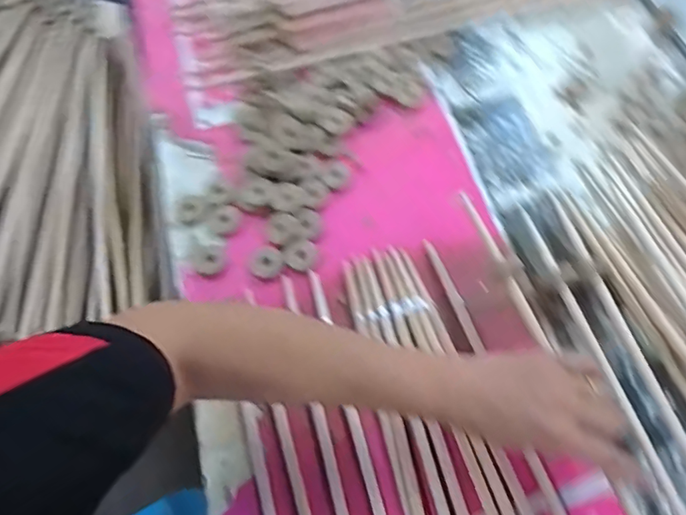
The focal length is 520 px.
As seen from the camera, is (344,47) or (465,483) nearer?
(465,483)

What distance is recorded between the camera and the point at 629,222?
530mm

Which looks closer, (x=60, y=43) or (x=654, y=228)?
(x=654, y=228)

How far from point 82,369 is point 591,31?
0.68 metres

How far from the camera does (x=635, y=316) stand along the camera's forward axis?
0.47 meters

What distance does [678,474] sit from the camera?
43.0 cm

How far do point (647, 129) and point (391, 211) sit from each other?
1.029ft

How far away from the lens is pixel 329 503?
18.13 inches

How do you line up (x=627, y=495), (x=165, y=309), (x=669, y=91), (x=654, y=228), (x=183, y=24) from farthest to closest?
(x=183, y=24) > (x=669, y=91) > (x=654, y=228) > (x=627, y=495) > (x=165, y=309)

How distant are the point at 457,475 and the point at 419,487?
0.04 meters

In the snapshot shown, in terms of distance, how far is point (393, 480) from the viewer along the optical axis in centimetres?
45.6

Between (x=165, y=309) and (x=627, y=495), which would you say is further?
(x=627, y=495)

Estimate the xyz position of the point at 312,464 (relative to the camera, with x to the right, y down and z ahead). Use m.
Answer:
(-0.028, 0.189, 0.475)

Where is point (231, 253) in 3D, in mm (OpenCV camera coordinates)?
(-121, -5, 575)

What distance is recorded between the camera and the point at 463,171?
0.59 m

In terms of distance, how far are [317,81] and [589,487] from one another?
0.53m

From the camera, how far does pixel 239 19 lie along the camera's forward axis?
0.68 m

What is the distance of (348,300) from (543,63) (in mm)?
391

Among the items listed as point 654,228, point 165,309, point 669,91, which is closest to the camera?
point 165,309

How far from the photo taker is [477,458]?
0.44m

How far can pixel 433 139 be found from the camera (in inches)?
23.86

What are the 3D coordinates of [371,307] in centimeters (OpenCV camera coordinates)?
(2.9, 5.1, 52.1)

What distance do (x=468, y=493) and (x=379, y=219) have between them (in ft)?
0.96
